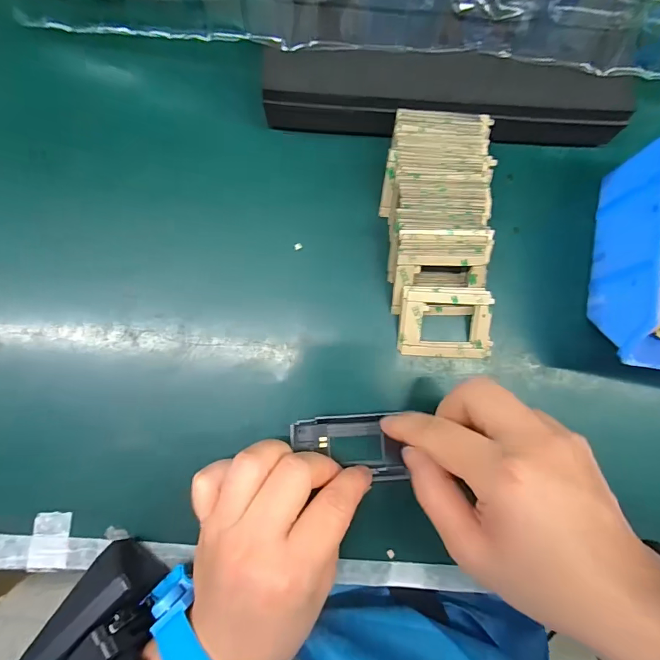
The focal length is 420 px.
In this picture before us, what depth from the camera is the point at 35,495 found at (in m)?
0.243

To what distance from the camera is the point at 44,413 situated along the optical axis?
25.0cm

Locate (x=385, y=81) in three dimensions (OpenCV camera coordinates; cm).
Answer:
(3.3, -14.8, 24.9)

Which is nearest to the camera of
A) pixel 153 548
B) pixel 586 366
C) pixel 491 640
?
pixel 153 548

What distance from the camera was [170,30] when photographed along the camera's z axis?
9.79 inches

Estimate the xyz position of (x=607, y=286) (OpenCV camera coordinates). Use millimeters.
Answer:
(162, -26, 243)

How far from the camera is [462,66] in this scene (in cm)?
24.8

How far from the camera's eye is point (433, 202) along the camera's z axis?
0.782ft

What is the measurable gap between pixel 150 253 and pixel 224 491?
0.186 metres

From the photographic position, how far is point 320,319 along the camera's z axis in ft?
1.030

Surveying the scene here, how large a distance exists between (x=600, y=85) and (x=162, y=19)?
0.260m

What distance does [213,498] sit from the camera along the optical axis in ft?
0.660

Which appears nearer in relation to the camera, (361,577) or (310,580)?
(310,580)

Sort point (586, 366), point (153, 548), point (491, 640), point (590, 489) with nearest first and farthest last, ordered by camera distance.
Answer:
point (590, 489) → point (153, 548) → point (586, 366) → point (491, 640)

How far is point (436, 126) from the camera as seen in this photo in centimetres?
24.3

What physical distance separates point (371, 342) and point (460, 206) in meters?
0.114

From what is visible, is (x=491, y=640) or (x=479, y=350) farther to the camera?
(x=491, y=640)

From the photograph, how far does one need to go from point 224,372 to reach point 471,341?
6.00 inches

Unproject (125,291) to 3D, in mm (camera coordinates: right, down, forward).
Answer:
(-147, -28, 302)

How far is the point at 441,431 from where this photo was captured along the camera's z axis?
0.650ft

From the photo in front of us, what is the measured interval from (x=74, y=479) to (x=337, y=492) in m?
0.160

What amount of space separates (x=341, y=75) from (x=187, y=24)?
0.097 m
